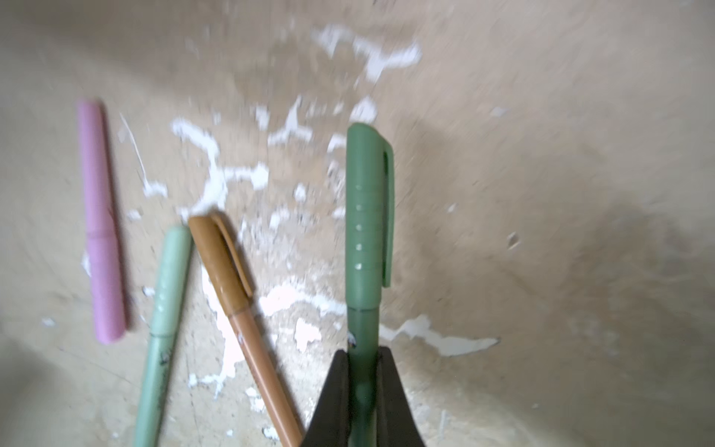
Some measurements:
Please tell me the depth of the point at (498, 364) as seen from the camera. The camera's distance to the point at (498, 364) comes out to 138 mm.
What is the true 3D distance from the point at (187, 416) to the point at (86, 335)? The segment joining the point at (187, 416) and the point at (86, 335) has a length of 79 mm.
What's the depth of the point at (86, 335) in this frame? The depth of the point at (86, 335) is 154 mm.
